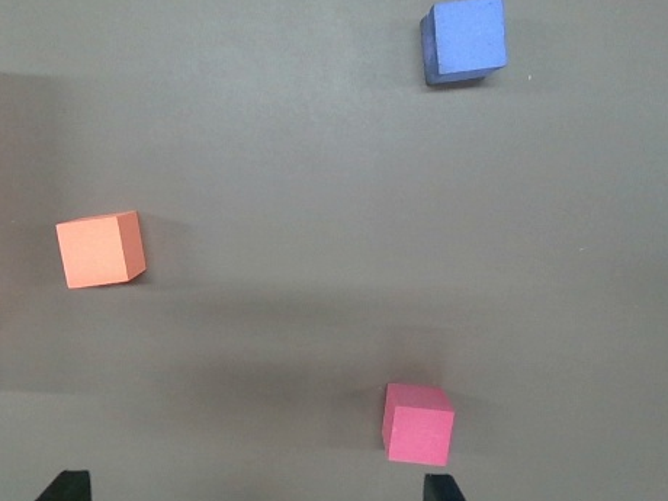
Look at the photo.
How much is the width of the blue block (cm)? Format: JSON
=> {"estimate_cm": 6.9}
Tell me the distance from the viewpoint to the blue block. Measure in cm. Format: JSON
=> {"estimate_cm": 47.7}
